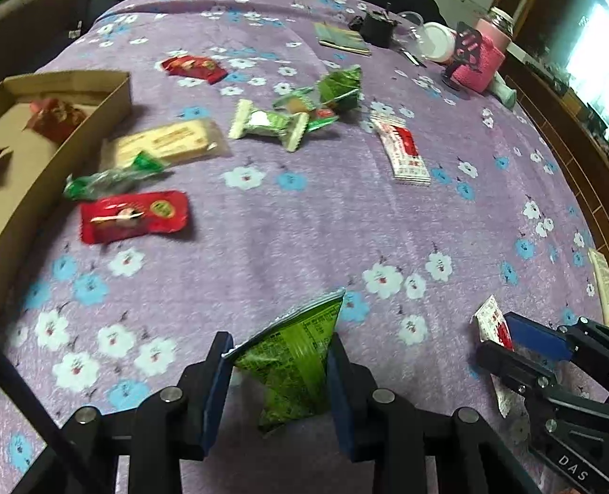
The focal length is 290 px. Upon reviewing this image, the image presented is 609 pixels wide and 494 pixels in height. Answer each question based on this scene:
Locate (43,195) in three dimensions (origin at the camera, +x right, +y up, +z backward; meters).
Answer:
(-0.158, 0.036, -0.123)

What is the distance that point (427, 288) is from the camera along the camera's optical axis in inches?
7.01

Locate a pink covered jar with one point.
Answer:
(484, 58)

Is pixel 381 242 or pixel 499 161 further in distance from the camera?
pixel 499 161

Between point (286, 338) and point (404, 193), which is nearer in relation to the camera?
point (286, 338)

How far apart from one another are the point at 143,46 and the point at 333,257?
1.201 feet

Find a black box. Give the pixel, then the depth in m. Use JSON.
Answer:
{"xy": [378, 28], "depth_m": 0.385}

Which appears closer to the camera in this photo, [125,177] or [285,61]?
[125,177]

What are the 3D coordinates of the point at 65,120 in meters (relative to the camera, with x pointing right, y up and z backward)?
(-0.183, 0.106, -0.154)

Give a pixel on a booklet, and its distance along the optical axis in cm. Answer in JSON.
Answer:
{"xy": [342, 38], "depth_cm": 37.6}

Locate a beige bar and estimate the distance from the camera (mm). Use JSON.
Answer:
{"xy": [167, 144], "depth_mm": 177}

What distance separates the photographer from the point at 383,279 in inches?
6.81

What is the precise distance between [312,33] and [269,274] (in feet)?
1.383

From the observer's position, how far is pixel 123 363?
0.113 m

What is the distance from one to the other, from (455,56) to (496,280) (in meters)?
0.372

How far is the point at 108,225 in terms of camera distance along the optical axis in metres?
0.133

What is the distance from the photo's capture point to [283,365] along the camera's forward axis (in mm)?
103

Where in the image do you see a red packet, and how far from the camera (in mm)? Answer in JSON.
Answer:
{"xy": [134, 217], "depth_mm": 137}

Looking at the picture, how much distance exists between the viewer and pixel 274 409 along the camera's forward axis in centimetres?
11.0

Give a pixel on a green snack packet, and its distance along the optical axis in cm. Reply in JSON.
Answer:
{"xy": [295, 359], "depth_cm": 10.4}

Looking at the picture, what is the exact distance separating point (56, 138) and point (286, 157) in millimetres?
187

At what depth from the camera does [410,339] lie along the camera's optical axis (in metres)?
0.157

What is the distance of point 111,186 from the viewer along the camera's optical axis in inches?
5.79
